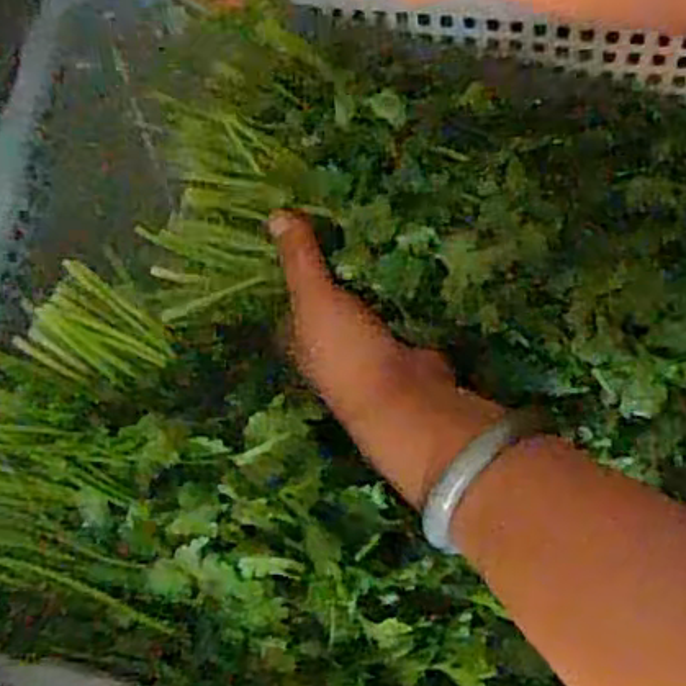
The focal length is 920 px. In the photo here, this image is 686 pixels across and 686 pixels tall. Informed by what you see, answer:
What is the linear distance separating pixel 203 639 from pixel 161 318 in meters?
0.154

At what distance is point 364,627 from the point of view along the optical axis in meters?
0.382

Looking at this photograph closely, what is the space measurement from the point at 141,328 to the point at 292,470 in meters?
0.112

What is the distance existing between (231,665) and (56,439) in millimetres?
132

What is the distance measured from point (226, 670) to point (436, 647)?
9.2cm

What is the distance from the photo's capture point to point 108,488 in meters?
0.416

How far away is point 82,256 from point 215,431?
0.407ft

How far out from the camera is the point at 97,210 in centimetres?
46.8

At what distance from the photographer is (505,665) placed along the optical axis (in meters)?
0.390

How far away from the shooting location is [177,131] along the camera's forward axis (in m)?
0.473

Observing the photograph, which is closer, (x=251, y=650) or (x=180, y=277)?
(x=251, y=650)

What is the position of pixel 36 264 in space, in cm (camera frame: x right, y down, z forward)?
(-15.5, -4.0, 45.9)

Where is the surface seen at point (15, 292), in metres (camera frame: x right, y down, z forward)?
(-0.165, -0.026, 0.456)

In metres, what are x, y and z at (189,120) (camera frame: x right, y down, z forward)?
(-0.079, -0.114, 0.472)

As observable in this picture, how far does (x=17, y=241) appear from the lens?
466 millimetres

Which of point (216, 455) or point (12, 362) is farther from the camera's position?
point (12, 362)

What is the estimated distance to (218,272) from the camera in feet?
1.497

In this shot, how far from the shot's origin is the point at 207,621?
1.319 ft

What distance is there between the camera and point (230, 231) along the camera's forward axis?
1.515 feet

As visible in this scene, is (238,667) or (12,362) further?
(12,362)

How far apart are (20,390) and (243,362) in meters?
0.109
